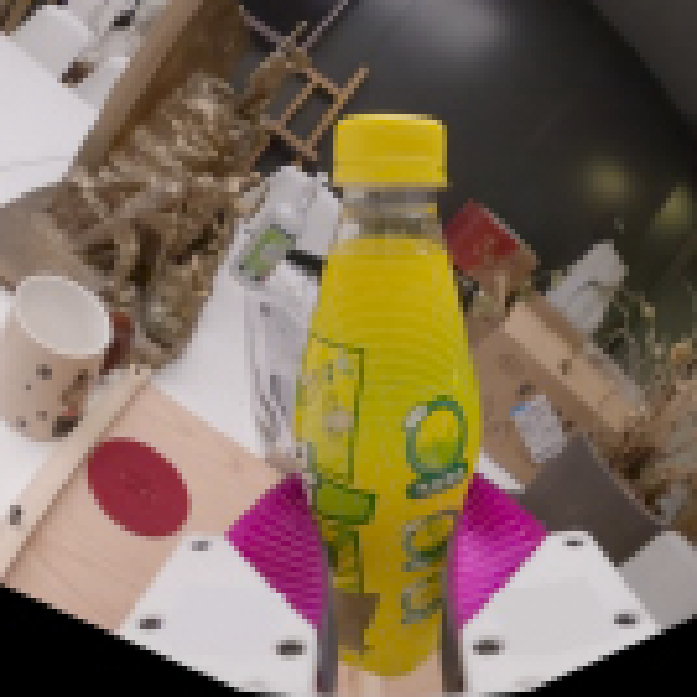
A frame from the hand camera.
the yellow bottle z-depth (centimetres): 11
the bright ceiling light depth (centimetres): not found
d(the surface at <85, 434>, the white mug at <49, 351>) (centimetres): 9
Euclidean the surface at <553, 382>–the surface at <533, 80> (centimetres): 213
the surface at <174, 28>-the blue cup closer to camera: can't see any blue cup
